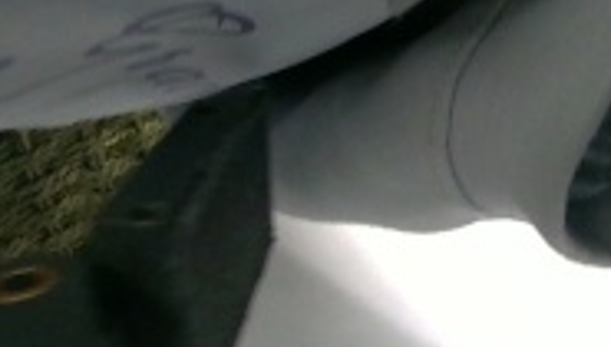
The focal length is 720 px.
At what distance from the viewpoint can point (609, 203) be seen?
10.3cm

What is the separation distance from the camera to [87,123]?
270 mm

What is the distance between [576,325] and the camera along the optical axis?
234mm

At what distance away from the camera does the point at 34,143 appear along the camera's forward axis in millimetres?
260

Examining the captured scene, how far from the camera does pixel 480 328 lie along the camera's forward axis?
0.24 m

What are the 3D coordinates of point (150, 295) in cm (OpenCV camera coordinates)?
(-1.4, 1.1, 7.3)

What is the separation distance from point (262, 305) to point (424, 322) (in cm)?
5.9

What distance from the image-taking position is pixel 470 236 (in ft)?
0.92

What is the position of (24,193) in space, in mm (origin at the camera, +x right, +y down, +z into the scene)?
(-94, 6, 263)

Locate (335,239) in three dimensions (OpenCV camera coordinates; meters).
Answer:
(0.013, 0.026, 0.292)

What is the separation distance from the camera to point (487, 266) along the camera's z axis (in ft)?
0.87

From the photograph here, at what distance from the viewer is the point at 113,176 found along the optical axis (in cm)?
28.3

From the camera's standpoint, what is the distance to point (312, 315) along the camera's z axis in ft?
0.85
